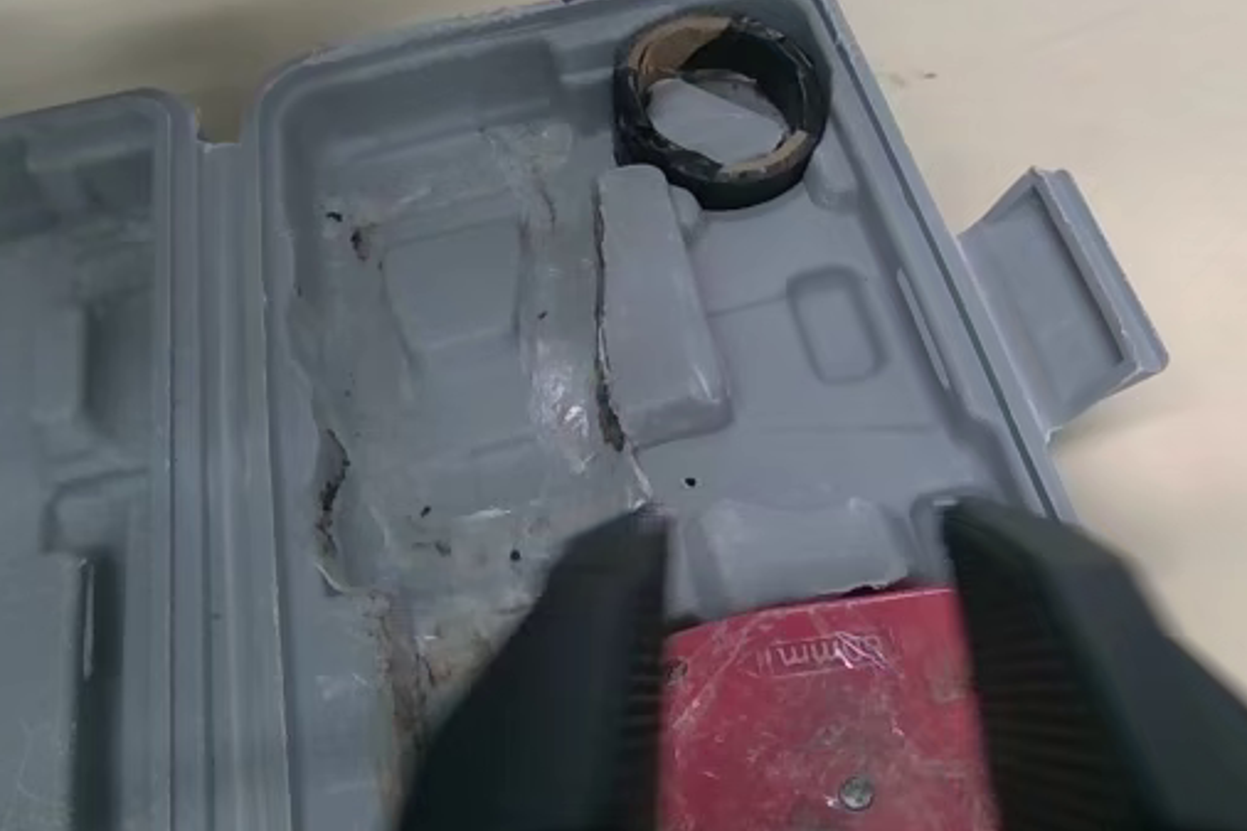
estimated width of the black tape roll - 4.2 cm
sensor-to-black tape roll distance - 19.6 cm
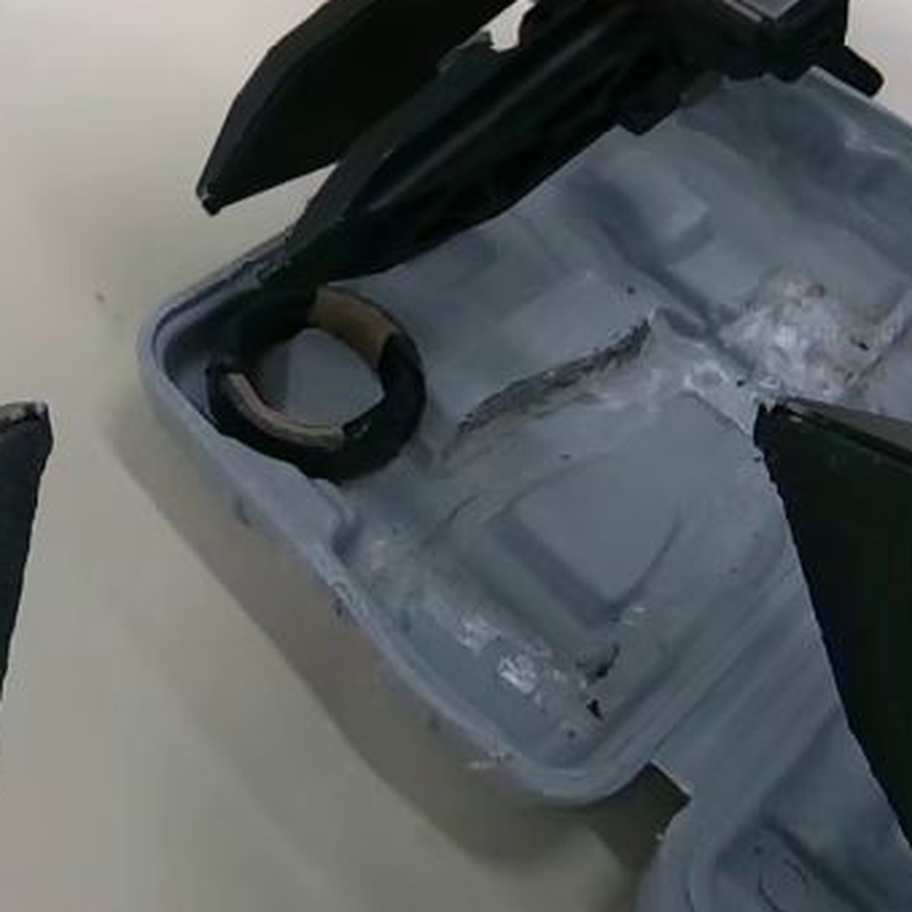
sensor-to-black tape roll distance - 19.9 cm
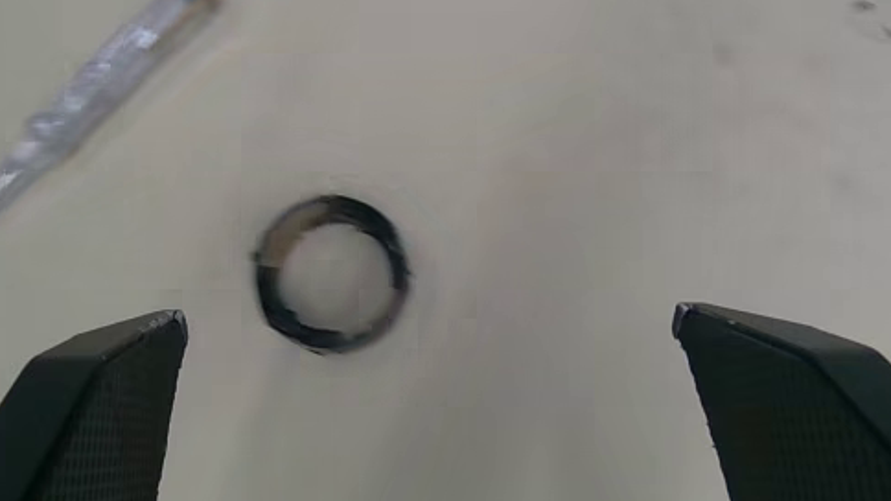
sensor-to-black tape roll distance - 20.9 cm
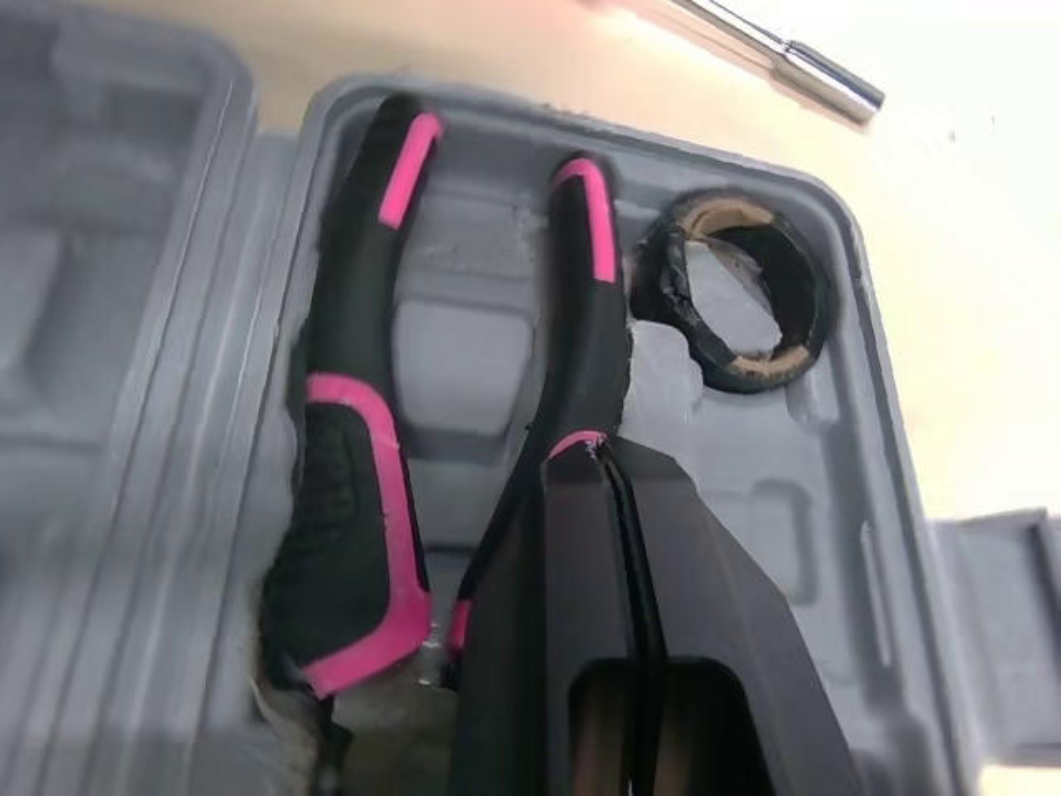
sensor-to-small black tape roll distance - 14.1 cm
